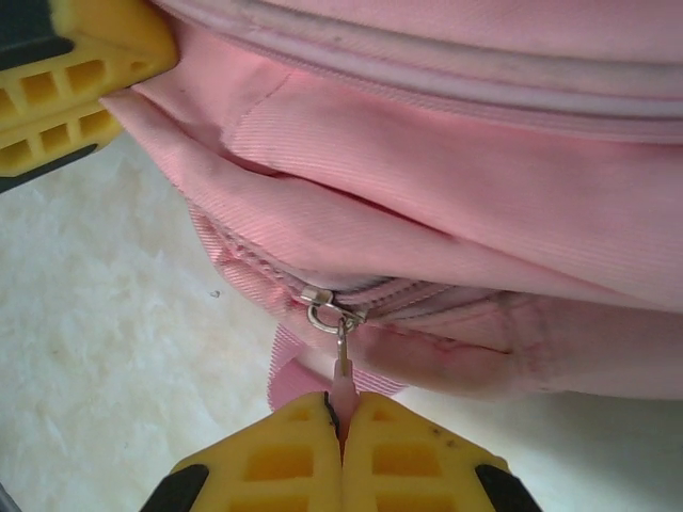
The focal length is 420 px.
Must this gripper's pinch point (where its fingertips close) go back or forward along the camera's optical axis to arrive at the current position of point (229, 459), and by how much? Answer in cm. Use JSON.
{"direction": "back", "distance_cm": 2.8}

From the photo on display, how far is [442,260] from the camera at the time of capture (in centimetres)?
10.8

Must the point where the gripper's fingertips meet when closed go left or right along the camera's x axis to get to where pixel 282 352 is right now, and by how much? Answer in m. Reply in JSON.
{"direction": "left", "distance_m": 0.026}

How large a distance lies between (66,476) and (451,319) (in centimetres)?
24.2

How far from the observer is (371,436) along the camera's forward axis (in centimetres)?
7.2

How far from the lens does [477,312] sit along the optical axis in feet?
0.404

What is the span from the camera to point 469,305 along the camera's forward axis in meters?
0.124

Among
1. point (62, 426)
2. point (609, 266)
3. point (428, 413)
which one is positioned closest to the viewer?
point (609, 266)

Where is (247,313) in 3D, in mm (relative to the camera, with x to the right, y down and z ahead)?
(-43, 25, 184)

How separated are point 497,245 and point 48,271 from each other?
28.0cm

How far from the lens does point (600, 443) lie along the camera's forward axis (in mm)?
119

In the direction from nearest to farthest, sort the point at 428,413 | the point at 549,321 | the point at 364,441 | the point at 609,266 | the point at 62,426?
the point at 364,441 < the point at 609,266 < the point at 549,321 < the point at 428,413 < the point at 62,426

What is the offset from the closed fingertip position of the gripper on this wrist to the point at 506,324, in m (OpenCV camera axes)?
(0.047, -0.015, 0.028)

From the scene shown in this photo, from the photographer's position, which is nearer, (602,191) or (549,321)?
(602,191)

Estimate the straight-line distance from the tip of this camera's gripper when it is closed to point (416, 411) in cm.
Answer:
6.0

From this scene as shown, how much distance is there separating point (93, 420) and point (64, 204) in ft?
0.444

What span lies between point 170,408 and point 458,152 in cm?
17.8

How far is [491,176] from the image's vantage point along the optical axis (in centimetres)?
10.4

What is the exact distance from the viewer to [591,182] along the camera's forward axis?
96 mm

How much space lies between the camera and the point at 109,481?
0.216 meters

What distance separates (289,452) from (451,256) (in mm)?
61

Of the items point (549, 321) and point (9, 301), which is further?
point (9, 301)

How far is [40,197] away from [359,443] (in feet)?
0.996

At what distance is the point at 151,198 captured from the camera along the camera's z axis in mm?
224

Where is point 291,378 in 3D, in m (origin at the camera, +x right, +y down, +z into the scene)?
(-0.021, 0.050, 0.169)

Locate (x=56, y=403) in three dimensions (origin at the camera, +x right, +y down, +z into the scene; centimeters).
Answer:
(-17.1, 8.8, 24.6)

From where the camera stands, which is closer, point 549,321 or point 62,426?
point 549,321
